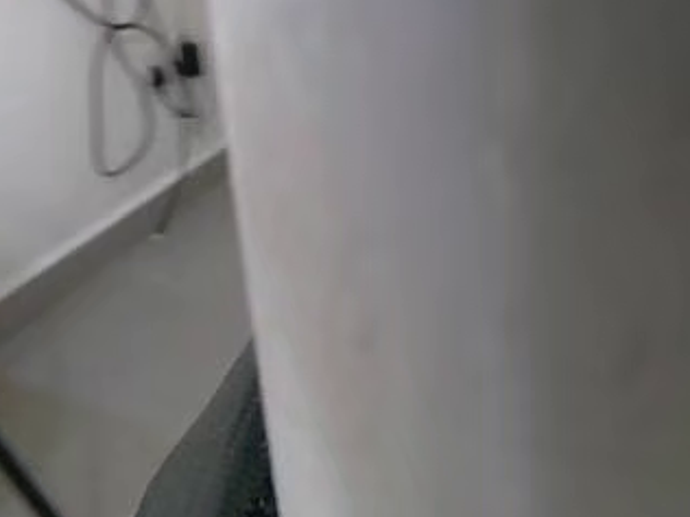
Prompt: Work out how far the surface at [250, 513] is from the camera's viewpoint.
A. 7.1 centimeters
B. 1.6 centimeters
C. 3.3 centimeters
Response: A

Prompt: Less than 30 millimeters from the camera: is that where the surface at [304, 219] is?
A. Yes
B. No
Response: B

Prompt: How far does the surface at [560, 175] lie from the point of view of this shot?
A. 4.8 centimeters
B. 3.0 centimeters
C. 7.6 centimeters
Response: A

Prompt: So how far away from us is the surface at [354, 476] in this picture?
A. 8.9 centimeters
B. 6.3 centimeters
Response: B

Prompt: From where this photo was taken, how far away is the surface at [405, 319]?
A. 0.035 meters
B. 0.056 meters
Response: B

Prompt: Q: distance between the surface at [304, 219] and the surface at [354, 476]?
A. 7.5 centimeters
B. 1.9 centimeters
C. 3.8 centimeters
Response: B

